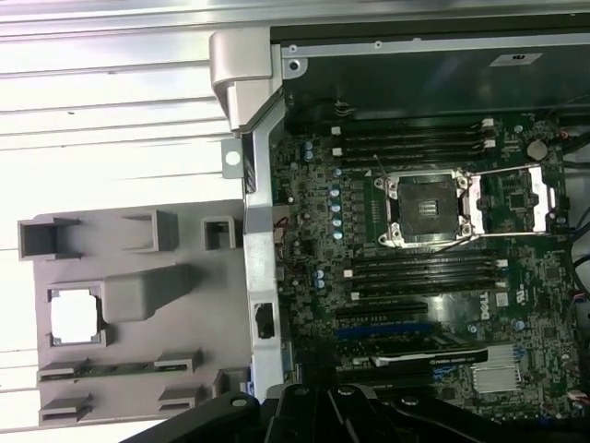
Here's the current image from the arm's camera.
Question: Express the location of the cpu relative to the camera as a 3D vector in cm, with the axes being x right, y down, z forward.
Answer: [-21.1, 8.7, 34.6]

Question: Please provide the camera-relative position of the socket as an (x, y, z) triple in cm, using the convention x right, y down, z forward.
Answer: [13.2, -1.8, 35.8]

